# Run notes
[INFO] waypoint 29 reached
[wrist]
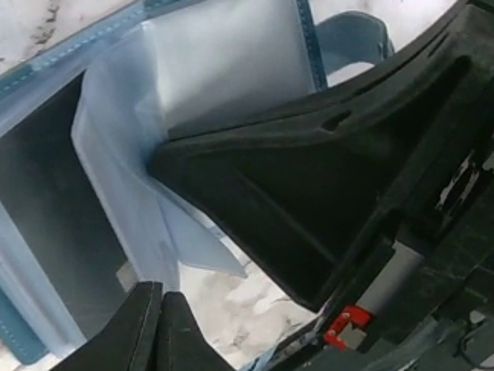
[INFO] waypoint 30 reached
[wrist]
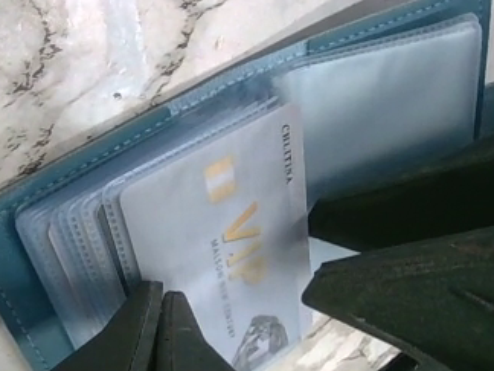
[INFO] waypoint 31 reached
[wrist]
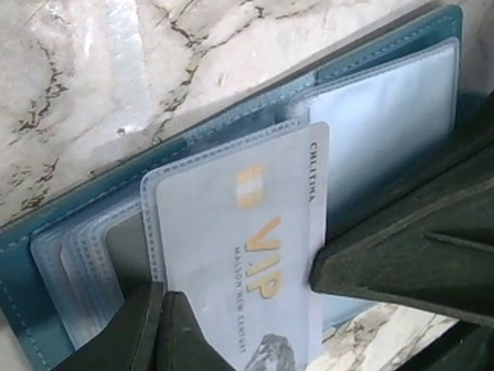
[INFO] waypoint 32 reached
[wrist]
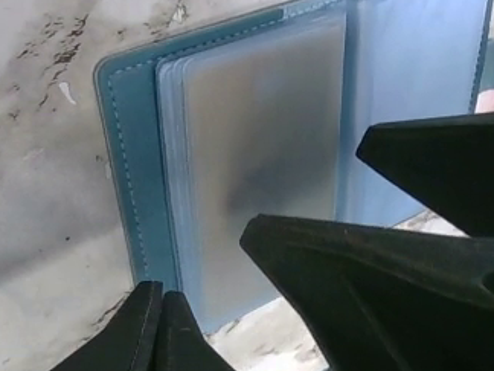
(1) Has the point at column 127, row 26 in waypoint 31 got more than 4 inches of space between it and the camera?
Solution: yes
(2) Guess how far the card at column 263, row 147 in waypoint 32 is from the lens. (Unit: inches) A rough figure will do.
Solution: 7 inches
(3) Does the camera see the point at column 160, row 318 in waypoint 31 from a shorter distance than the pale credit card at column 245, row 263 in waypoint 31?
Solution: yes
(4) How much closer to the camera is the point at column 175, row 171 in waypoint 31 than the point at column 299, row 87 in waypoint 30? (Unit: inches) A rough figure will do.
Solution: 1 inch
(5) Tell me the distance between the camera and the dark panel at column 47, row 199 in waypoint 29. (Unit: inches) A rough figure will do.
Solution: 7 inches
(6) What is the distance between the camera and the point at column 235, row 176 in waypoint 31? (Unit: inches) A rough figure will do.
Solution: 6 inches
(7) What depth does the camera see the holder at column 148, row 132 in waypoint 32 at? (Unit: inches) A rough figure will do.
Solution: 6 inches
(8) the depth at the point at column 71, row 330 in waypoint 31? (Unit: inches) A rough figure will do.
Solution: 6 inches
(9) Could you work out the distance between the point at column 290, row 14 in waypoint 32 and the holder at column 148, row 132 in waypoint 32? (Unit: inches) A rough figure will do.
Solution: 2 inches
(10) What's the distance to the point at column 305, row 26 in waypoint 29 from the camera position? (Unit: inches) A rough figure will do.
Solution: 9 inches
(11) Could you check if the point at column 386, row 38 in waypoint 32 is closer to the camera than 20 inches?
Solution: yes
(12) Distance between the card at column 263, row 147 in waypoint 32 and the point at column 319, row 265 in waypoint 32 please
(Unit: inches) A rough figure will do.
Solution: 2 inches
